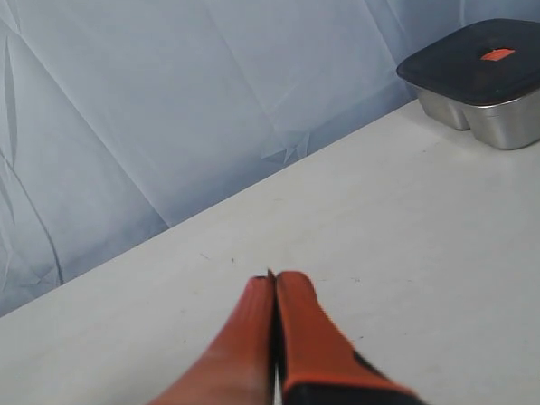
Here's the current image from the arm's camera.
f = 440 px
[INFO] measured depth of the spot at x=371, y=280: 42.5 cm
[INFO] d(the spot at x=50, y=92, the spot at x=0, y=186): 18.0 cm
[INFO] the spot at x=0, y=186 camera depth: 72.8 cm
[INFO] lens-to-spot at x=37, y=198 distance: 74.6 cm
